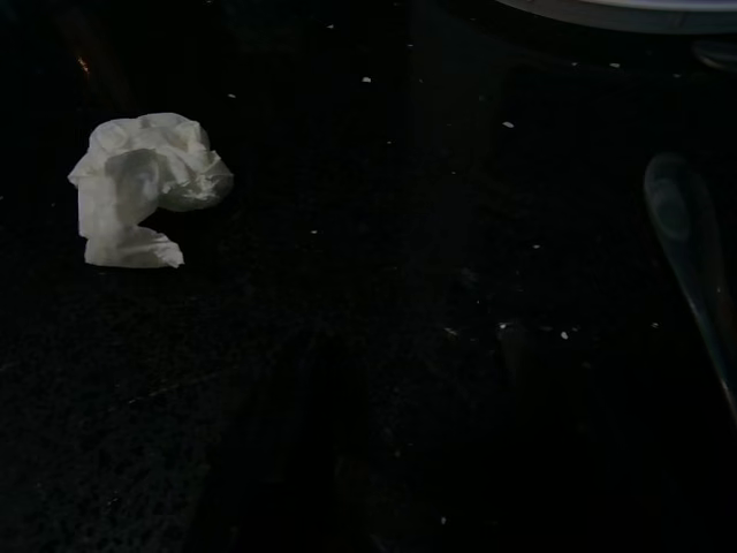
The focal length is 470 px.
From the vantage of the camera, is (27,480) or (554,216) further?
(554,216)

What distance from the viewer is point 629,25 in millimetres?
202

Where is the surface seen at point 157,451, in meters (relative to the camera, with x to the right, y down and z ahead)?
(-0.045, 0.036, 0.097)

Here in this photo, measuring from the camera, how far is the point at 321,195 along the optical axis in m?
0.149

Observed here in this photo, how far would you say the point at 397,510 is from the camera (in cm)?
8.8

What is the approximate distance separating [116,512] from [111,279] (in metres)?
0.065

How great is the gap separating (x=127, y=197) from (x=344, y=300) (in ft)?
0.218

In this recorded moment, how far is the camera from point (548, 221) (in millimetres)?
142

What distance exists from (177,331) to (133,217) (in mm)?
35

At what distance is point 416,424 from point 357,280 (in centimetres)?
4.5

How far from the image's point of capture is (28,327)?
0.404 feet

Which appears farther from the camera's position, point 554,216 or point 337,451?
point 554,216

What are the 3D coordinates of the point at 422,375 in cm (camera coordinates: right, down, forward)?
(1.1, 2.2, 10.5)

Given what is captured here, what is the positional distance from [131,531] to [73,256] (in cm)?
8.1

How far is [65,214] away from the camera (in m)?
0.144

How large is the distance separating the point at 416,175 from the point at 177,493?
0.368ft

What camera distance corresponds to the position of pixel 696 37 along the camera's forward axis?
0.198 metres

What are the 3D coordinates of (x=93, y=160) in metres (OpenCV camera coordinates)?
(-0.080, -0.034, 0.132)

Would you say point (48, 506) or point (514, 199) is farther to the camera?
point (514, 199)

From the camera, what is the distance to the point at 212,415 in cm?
10.1

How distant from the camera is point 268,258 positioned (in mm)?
134
